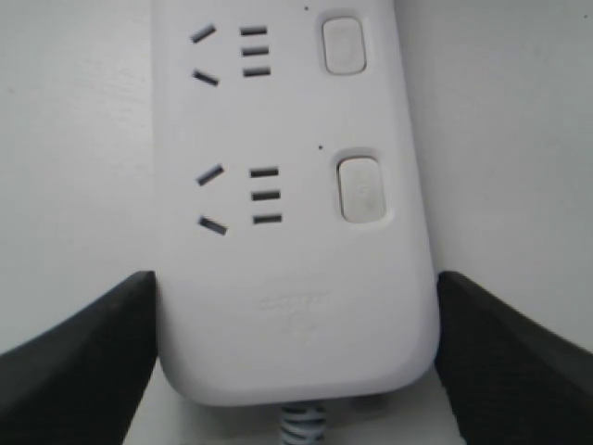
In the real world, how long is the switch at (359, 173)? 1.6 cm
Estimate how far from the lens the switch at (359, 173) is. 11.5 cm
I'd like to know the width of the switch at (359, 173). 1.1 cm
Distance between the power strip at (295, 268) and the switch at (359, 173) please 2.9 cm
